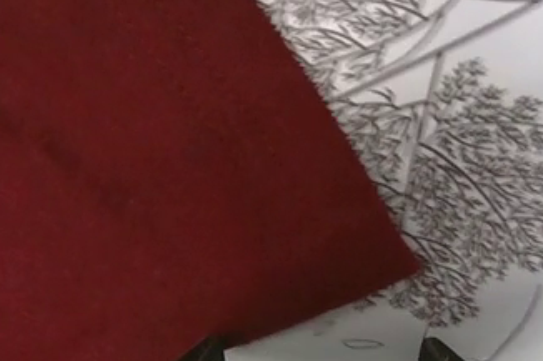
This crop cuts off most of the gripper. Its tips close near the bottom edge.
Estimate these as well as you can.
Operator: Looking at the image, does the maroon cloth at <70, 170> sit to the right of the end effector? Write 1 for yes and 0 for no.
Robot: 0
Operator: Please report the distance between the lens and the maroon cloth at <70, 170>. Tell me briefly.
Robot: Approximately 13.7 centimeters.
